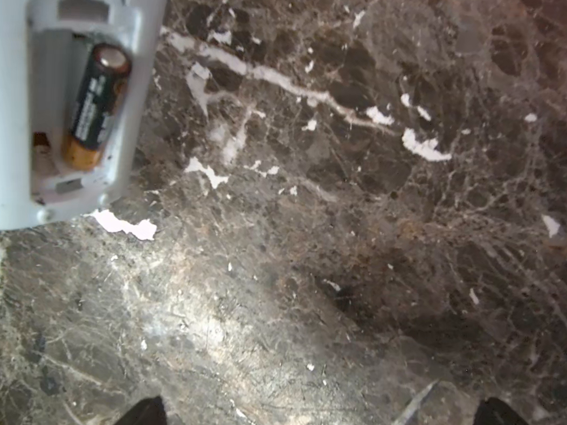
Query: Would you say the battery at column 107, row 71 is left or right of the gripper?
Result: Left
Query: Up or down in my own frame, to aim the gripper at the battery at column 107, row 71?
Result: Up
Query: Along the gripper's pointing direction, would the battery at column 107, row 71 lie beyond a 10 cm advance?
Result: No
